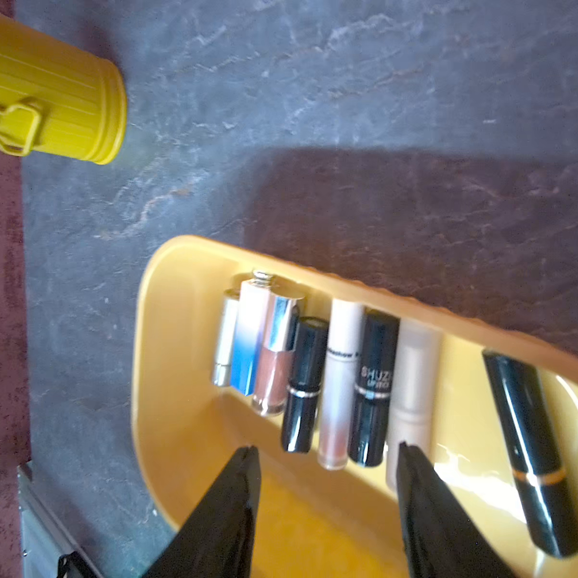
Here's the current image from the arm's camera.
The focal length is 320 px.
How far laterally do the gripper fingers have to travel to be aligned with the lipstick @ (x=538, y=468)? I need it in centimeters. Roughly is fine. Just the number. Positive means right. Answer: +9
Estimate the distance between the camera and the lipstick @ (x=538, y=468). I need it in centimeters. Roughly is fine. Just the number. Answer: 13
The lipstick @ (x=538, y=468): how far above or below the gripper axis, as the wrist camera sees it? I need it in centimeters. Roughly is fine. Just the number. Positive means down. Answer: +3
